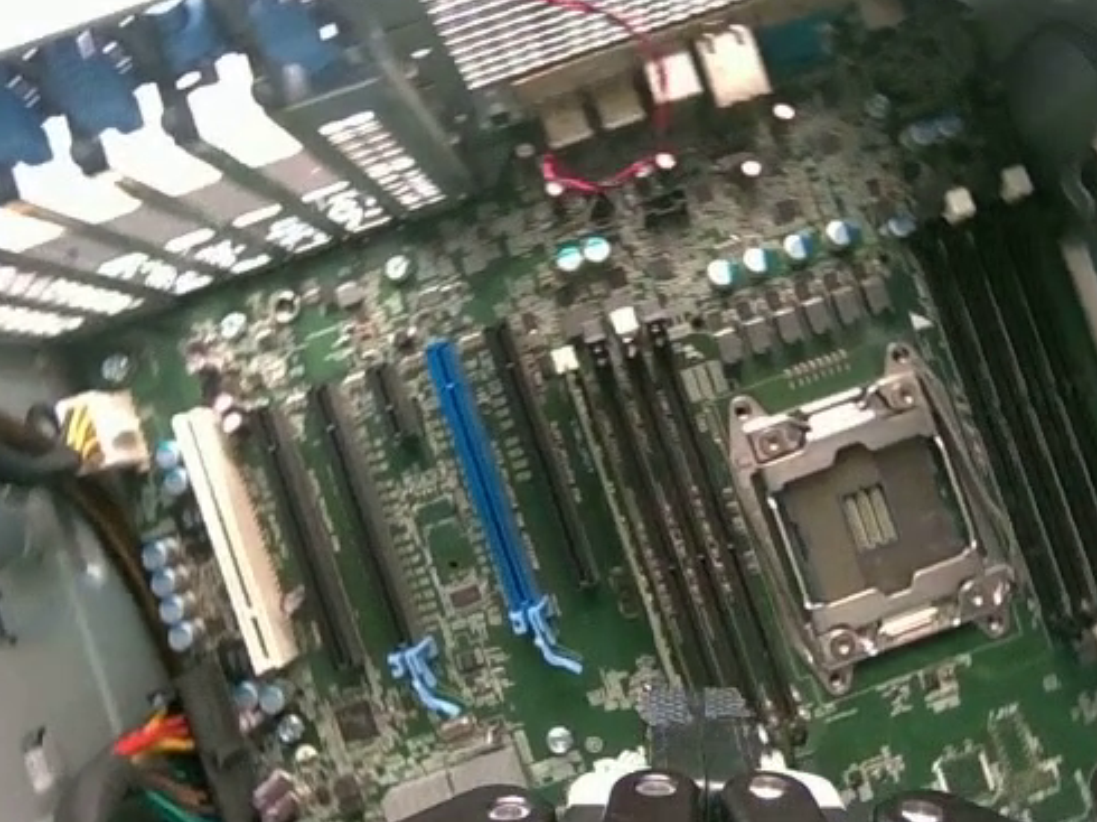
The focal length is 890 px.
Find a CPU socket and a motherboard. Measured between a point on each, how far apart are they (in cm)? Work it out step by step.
CPU socket: pixel (863, 491), depth ≈ 29.3 cm
Motherboard: pixel (744, 424), depth ≈ 29.3 cm
Offset across the image ≈ 4.5 cm
Depth offset = 29.3 − 29.3 = 0.0 cm
Distance = √(offset across the image² + depth offset²) = √(4.5² + 0.0²) = 4.5 cm
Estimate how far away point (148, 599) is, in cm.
28.8
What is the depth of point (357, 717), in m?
0.29
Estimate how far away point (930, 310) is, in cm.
29.7
